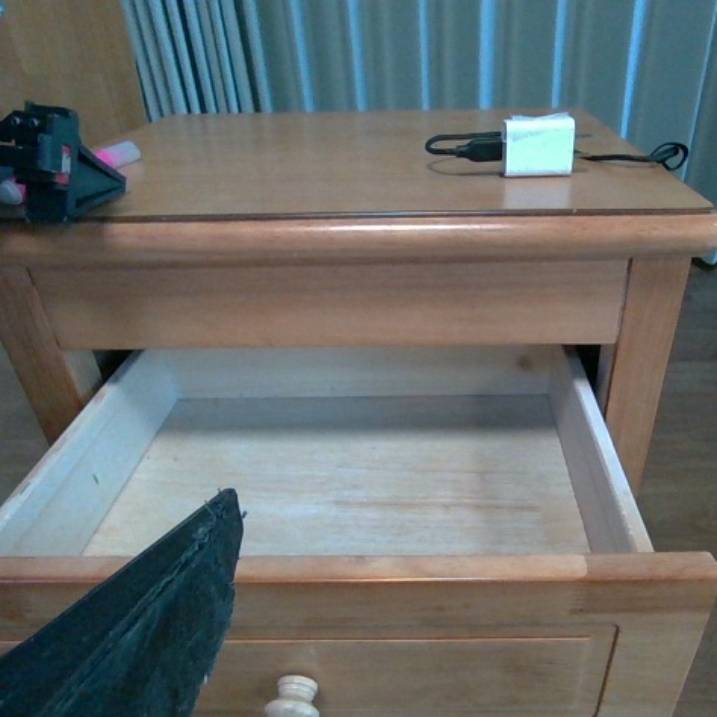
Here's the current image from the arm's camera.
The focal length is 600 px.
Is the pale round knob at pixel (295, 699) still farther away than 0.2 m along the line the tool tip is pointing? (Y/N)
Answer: N
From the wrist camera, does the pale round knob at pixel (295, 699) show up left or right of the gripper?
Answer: Easy: left.
